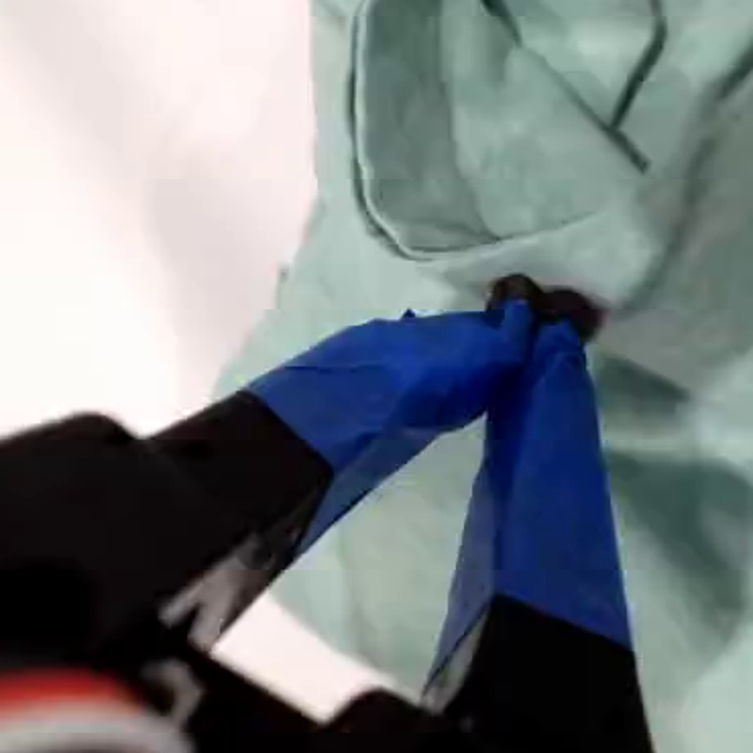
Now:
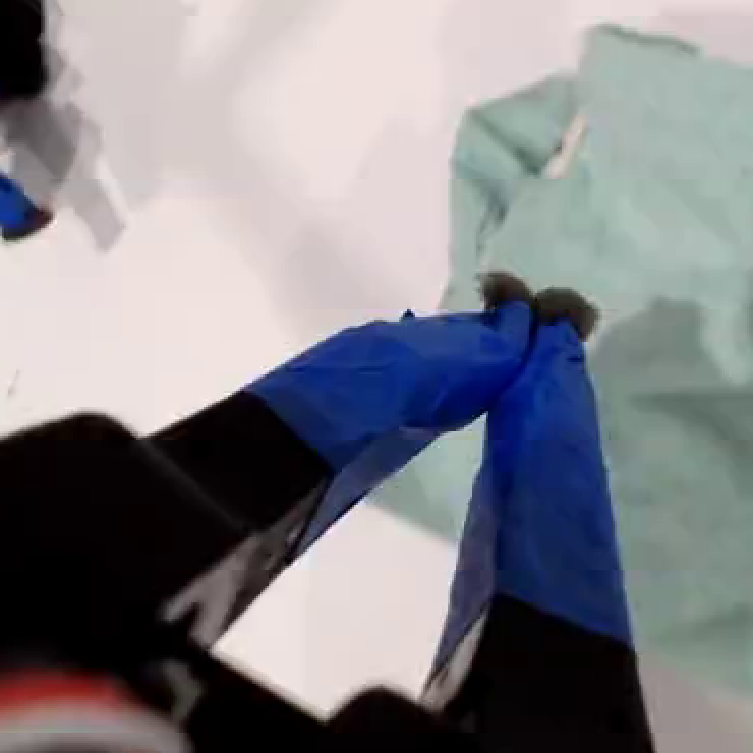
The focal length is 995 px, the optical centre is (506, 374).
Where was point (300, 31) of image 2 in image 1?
out of view
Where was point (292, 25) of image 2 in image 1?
out of view
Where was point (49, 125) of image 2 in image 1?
out of view
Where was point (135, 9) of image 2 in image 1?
out of view
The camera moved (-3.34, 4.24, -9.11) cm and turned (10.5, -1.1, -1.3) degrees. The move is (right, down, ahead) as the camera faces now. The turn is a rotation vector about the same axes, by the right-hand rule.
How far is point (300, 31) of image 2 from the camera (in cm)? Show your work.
In image 1: out of view, so can't triangulate
Estimated depth ≈ 41.2 cm
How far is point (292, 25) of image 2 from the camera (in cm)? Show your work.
In image 1: out of view, so can't triangulate
Estimated depth ≈ 41.4 cm
